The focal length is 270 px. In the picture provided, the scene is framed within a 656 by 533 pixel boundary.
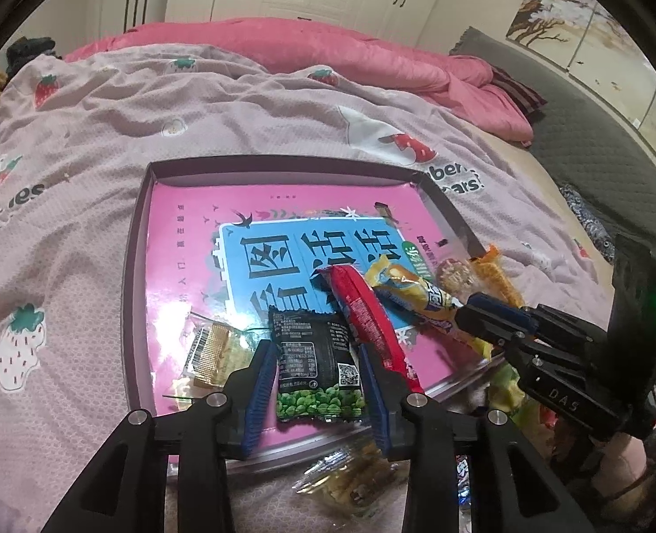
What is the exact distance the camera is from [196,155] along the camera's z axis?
9.60 inches

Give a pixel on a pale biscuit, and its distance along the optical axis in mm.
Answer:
(211, 354), 121 mm

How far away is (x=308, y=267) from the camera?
0.672ft

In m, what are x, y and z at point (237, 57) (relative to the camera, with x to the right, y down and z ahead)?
(-0.174, -0.417, 0.398)

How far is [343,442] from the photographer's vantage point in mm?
114

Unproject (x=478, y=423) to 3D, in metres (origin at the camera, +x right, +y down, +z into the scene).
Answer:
(0.047, 0.047, 0.064)

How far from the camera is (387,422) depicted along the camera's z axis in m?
0.069

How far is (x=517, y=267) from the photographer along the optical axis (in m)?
0.302

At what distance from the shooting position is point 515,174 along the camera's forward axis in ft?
1.574

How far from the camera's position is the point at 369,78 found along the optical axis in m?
0.598

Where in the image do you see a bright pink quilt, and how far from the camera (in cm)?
(307, 50), 48.0 cm

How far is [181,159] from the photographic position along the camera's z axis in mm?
195

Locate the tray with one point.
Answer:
[136, 249]

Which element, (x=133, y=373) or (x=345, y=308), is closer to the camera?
(x=133, y=373)

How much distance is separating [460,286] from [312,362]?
13.8cm

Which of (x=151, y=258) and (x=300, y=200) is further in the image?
(x=300, y=200)

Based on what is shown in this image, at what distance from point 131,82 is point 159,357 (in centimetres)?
41.9

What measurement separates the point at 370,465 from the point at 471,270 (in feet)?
0.578

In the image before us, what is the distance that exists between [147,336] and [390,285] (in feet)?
0.548

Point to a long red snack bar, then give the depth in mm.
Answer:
(367, 320), 162 mm

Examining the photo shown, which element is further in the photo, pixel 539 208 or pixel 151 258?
pixel 539 208
